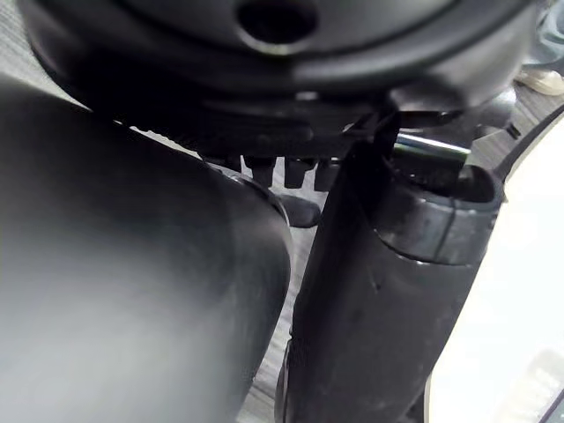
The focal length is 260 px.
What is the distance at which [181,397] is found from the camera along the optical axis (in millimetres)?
59

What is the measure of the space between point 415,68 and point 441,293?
1.64 inches

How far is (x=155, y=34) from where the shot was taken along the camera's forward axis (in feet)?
0.134

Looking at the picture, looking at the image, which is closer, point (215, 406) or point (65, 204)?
point (65, 204)

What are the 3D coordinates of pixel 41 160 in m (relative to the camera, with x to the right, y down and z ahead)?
(-0.045, -0.011, 0.046)

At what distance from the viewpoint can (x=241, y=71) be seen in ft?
0.152

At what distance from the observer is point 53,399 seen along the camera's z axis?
0.038 meters

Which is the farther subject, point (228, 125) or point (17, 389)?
point (228, 125)

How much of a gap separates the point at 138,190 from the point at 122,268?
0.059 ft

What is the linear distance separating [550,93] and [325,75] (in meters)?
1.012

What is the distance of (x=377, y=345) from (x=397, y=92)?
5.1 centimetres

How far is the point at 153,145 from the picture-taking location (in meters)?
0.070

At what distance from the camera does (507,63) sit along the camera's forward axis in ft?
0.147

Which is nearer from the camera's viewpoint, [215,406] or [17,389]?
[17,389]

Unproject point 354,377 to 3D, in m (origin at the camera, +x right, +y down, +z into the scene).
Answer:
(0.014, 0.035, 0.061)

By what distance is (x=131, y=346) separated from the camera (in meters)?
0.047

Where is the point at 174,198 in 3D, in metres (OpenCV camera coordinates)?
(-0.030, -0.007, 0.067)

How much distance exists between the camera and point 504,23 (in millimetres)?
38

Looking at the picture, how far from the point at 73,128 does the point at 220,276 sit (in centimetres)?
4.5

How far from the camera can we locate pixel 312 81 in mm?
47
